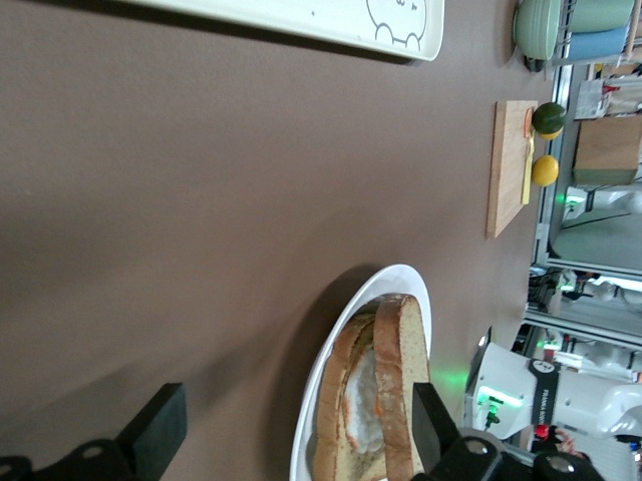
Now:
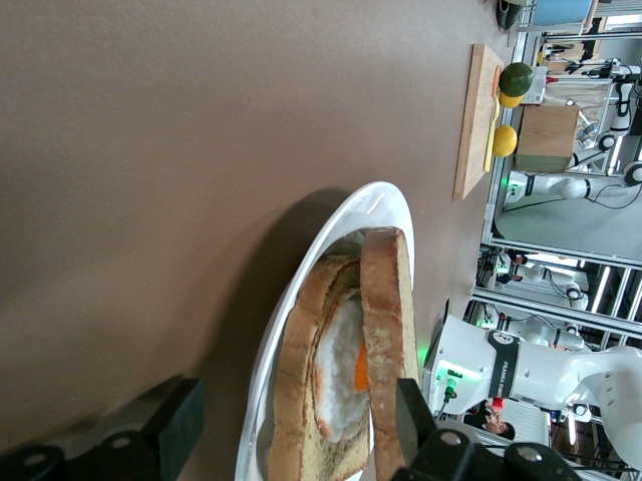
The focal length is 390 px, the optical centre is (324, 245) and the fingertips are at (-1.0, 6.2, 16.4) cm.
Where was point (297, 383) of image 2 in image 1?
[332, 409]
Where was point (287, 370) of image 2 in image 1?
[325, 400]
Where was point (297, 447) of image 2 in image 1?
[332, 454]
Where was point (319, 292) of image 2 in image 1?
[347, 345]
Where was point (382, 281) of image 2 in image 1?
[388, 341]
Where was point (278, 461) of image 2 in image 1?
[320, 463]
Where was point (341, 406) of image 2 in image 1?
[365, 426]
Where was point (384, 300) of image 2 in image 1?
[389, 354]
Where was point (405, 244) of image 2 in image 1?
[417, 304]
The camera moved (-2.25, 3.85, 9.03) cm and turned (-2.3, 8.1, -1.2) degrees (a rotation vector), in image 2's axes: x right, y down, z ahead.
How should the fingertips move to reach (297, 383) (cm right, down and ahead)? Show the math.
Same point in image 1: (332, 409)
Lens distortion: small
With the camera's turn undone = (332, 409) rotated by (2.3, -8.1, 1.2) degrees = (274, 392)
Disparity in x = 274 − 297 = -23 px
Pixels from centre = 274 − 324 = -50 px
Depth = (focal length × move right − pixels from centre × move ahead) ÷ disparity = (390 × (-2.25) − (-50) × 9.03) ÷ (-23) = (-877.5 − (-451.5)) ÷ (-23) = -426 ÷ (-23) = 18.5 cm
Right of the camera = (x − centre x) × depth ÷ focal length = (297 − 324) × 18.5 ÷ 390 = -1.3 cm
Down from the camera = (y − centre y) × depth ÷ focal length = (383 − 245) × 18.5 ÷ 390 = 6.5 cm
From the fingertips = (right, down, depth) − fingertips = (-1.3, 6.5, 18.5) − (-1.0, 6.2, 16.4) = (-0.3, 0.3, 2.1) cm
Between the fingers? no
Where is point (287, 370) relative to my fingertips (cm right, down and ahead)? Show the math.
Same point in image 1: (325, 400)
Lens distortion: small
With the camera's turn undone = (325, 400) rotated by (2.3, -8.1, 1.2) degrees = (267, 383)
Disparity in x = 267 − 287 = -20 px
Pixels from centre = 267 − 324 = -57 px
Depth = (focal length × move right − pixels from centre × move ahead) ÷ disparity = (390 × (-2.25) − (-57) × 9.03) ÷ (-20) = (-877.5 − (-514.71)) ÷ (-20) = -362.79 ÷ (-20) = 18.1 cm
Right of the camera = (x − centre x) × depth ÷ focal length = (287 − 324) × 18.1 ÷ 390 = -1.7 cm
Down from the camera = (y − centre y) × depth ÷ focal length = (370 − 245) × 18.1 ÷ 390 = 5.8 cm
From the fingertips = (right, down, depth) − fingertips = (-1.7, 5.8, 18.1) − (-1.0, 6.2, 16.4) = (-0.7, -0.4, 1.7) cm
Between the fingers? no
